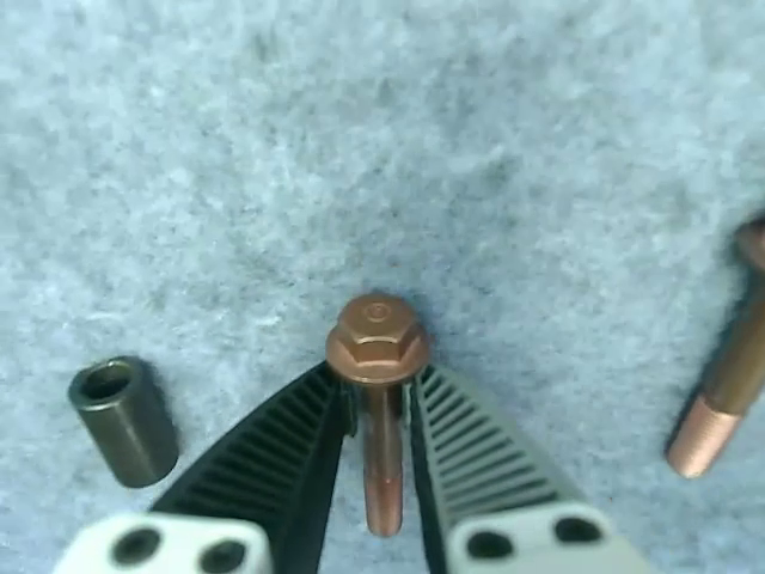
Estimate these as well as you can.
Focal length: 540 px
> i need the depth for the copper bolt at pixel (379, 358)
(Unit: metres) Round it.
about 0.10 metres
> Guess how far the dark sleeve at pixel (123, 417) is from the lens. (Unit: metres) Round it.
about 0.13 metres
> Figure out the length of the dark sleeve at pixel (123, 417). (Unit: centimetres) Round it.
about 4 centimetres
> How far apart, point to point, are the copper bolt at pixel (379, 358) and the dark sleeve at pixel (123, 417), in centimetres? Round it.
about 7 centimetres
